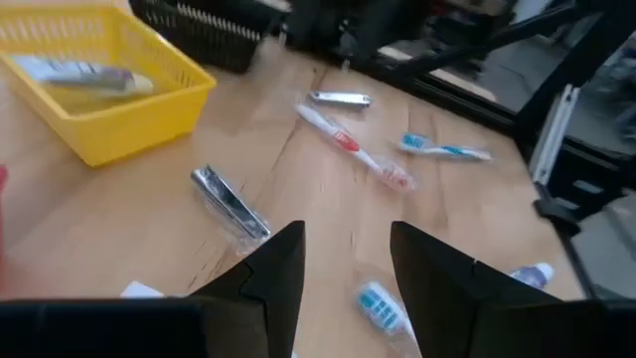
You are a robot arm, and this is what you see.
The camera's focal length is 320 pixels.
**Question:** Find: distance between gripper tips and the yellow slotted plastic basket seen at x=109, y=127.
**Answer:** 0.190 m.

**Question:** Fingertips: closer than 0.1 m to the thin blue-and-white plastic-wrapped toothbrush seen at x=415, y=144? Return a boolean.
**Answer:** False

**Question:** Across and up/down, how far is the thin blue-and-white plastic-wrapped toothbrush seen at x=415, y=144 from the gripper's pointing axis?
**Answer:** 0.102 m right; 0.034 m down.

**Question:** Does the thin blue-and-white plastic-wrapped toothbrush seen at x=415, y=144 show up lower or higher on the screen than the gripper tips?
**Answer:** Higher.

